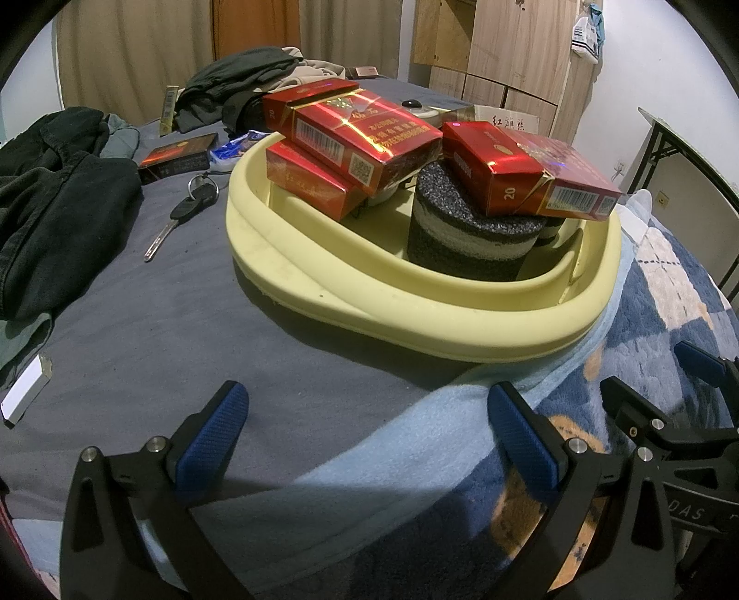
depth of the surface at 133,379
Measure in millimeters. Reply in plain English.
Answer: The distance from the camera to the surface at 133,379 is 99 mm.
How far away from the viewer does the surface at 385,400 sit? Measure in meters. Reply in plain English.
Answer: From where the picture was taken, the surface at 385,400 is about 0.101 m away.
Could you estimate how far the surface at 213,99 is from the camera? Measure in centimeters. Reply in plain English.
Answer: In camera coordinates, the surface at 213,99 has a depth of 26.1 cm.
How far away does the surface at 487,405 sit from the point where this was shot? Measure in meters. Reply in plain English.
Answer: In this image, the depth of the surface at 487,405 is roughly 0.098 m.
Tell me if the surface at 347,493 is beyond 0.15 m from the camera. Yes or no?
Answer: no
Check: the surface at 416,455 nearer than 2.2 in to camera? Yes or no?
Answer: no
